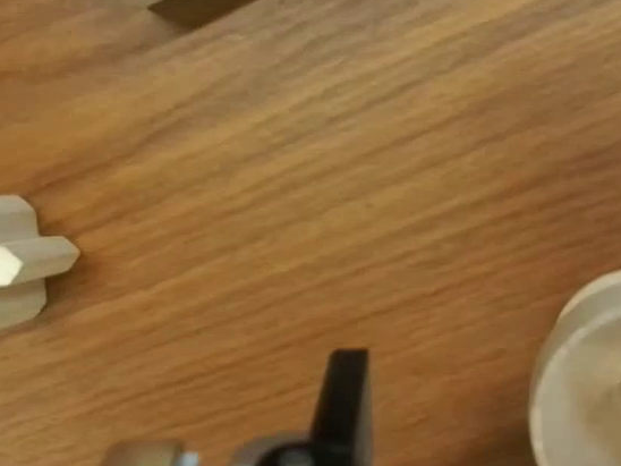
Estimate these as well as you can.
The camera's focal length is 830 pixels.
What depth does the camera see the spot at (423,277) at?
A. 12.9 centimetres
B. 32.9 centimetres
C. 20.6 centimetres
C

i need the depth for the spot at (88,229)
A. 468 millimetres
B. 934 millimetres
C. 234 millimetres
C

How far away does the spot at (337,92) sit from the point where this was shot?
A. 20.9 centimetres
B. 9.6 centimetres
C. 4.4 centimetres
A

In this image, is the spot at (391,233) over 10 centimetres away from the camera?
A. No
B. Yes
B

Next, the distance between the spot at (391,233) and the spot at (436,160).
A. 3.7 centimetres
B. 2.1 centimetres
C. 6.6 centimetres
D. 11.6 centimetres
B

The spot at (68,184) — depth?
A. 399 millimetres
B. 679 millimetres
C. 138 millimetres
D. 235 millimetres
D

